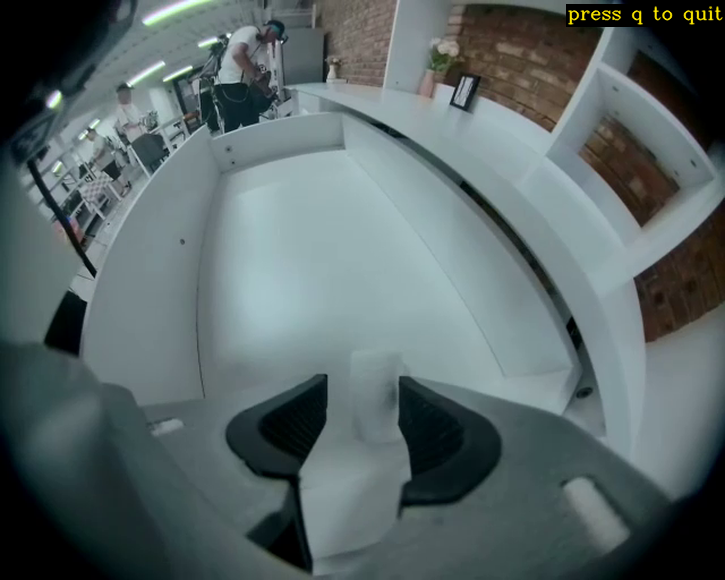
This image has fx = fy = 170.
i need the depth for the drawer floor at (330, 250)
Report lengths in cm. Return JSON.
{"result_cm": 18.0}

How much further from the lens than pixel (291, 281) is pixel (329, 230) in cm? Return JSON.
{"result_cm": 3.4}

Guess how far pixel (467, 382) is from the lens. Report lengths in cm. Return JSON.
{"result_cm": 13.0}

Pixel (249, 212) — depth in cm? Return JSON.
{"result_cm": 19.8}

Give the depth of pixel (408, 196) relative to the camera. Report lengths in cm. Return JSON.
{"result_cm": 19.3}

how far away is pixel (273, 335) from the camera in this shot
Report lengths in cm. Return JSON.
{"result_cm": 13.5}

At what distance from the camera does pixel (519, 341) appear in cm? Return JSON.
{"result_cm": 11.4}

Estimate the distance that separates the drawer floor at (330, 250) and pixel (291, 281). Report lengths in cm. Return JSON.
{"result_cm": 5.2}

